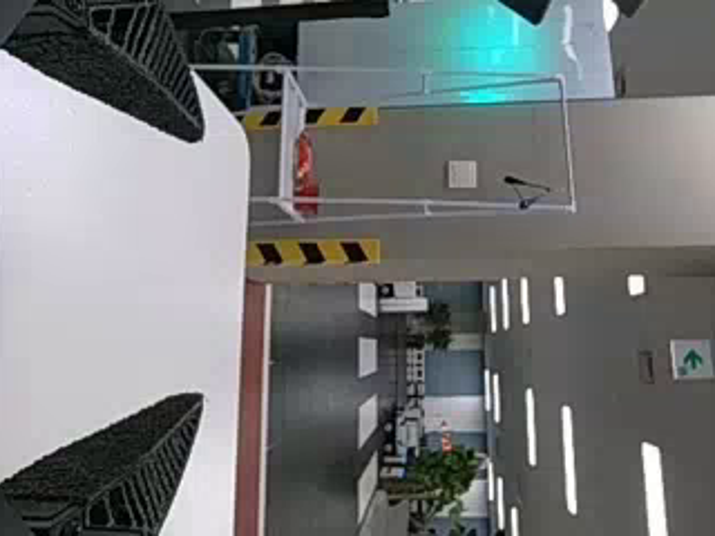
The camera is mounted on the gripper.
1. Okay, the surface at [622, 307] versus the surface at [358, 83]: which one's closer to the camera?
the surface at [358, 83]
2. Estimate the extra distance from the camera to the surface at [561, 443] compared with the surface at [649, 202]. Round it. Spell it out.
four hundred twenty-eight centimetres
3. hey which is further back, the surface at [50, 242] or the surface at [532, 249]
the surface at [532, 249]
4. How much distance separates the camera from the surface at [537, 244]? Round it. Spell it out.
one hundred ninety-nine centimetres
